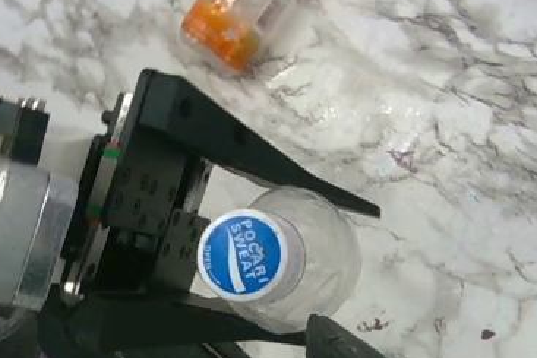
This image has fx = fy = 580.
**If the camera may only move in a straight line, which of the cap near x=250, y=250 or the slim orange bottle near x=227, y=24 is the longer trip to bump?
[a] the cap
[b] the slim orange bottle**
b

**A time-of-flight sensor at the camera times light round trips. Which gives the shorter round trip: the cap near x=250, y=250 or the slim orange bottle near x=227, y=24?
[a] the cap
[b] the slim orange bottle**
a

